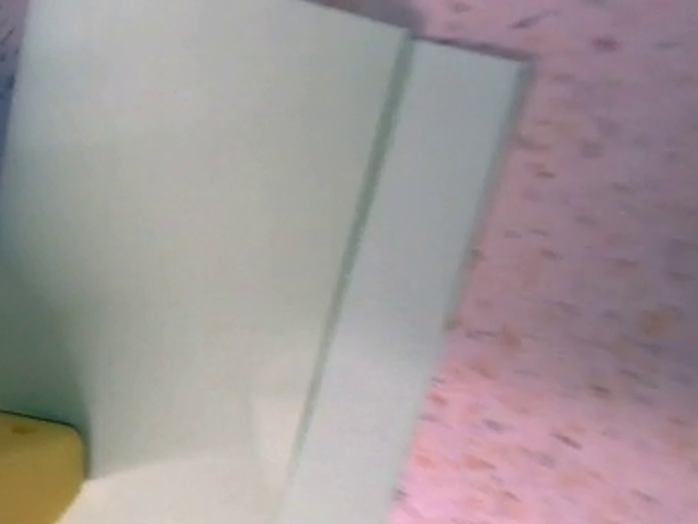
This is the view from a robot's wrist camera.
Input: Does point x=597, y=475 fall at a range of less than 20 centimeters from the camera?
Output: Yes.
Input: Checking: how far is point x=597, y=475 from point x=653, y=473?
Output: My estimate is 9 millimeters.
